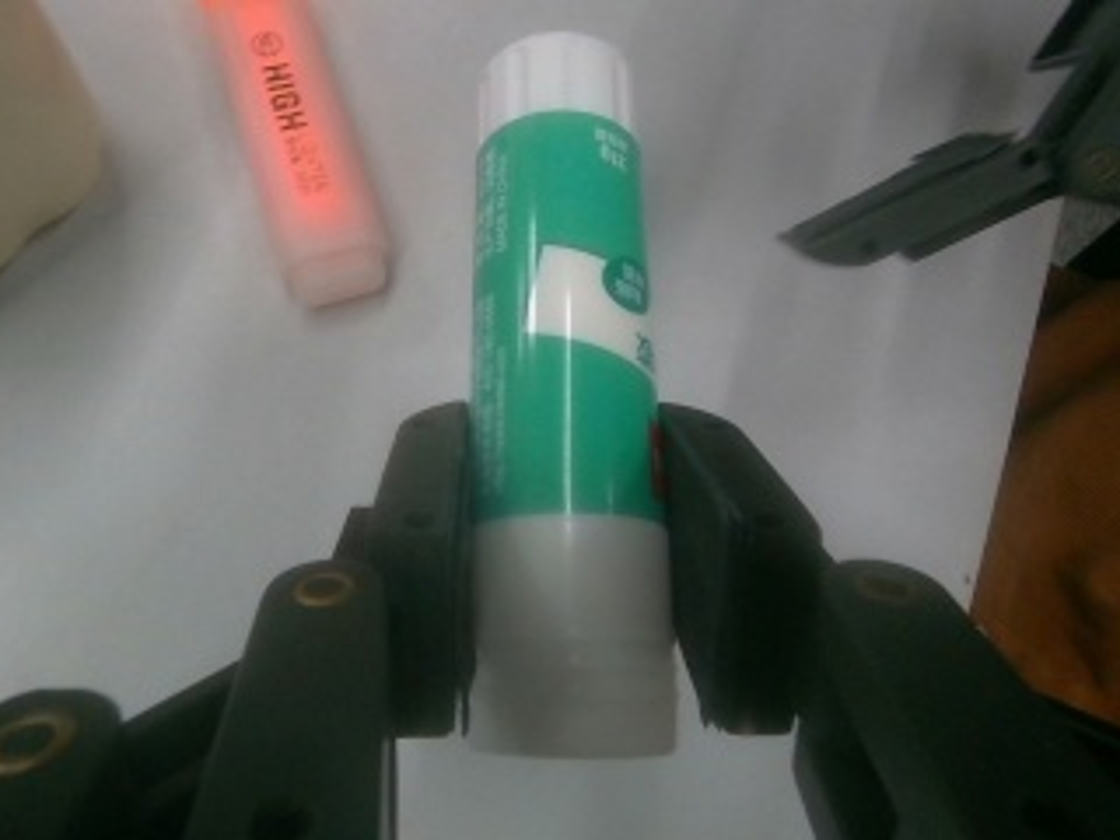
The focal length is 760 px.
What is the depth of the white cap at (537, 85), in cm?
9.6
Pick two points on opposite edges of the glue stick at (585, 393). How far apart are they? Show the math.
Real span ≈ 1.9 cm
Opposite edges: (474, 393), (652, 393)
Apparent span = 652 - 474 = 178 px
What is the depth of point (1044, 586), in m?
0.268
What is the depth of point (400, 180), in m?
0.191
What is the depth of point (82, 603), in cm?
15.6
